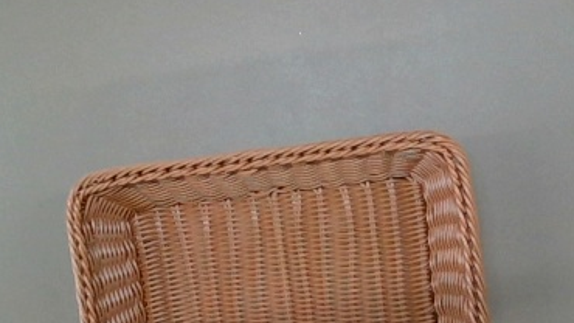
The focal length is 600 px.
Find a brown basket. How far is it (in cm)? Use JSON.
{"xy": [290, 291], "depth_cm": 55.3}
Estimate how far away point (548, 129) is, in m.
0.53
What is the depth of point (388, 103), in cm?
54.0
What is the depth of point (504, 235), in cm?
54.2
